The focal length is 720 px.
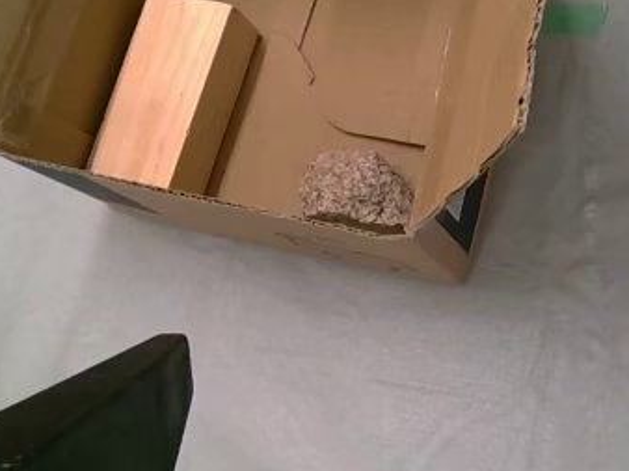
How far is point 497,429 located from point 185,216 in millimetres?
168

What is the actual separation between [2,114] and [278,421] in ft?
0.624

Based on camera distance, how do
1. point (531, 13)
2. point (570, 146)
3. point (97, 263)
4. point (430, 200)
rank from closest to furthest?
point (531, 13) < point (430, 200) < point (570, 146) < point (97, 263)

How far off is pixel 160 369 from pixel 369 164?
9.84 inches

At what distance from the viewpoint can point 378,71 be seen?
36.2cm

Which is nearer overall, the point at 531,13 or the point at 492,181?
the point at 531,13

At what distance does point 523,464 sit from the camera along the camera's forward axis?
11.57 inches

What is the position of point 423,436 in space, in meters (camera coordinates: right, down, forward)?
(0.048, 0.088, 0.312)

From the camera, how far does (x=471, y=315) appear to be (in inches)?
12.48

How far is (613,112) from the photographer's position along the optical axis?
0.316 metres

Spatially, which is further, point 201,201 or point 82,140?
point 82,140

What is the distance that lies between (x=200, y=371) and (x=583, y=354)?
0.180 metres

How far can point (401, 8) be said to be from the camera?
36.5cm

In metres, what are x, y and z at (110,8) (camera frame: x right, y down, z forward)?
(-0.103, -0.116, 0.379)

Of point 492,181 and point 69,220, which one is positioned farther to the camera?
point 69,220

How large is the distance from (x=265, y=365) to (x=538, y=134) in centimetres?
16.8

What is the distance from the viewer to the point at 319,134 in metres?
0.365

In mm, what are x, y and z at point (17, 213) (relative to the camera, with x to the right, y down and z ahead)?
(-165, -13, 419)

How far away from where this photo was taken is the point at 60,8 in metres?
0.357

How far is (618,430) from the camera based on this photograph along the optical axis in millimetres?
284

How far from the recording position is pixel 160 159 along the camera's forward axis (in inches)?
13.82

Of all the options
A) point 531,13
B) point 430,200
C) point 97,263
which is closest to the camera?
point 531,13
